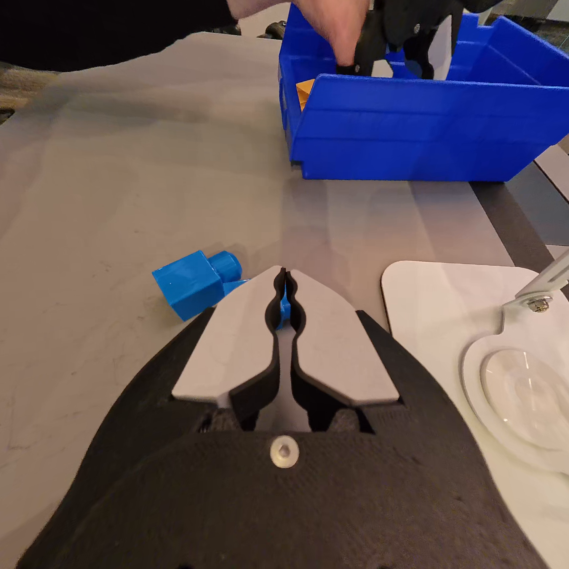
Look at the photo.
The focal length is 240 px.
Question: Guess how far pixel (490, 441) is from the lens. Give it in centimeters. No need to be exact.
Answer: 15 cm

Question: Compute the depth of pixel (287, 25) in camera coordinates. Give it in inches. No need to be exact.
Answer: 12 in

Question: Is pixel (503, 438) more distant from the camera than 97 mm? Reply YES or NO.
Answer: YES

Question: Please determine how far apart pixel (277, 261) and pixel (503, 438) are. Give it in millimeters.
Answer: 199 mm

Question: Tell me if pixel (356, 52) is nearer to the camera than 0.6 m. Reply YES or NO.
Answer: YES

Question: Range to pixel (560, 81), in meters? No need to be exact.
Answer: 0.25 m

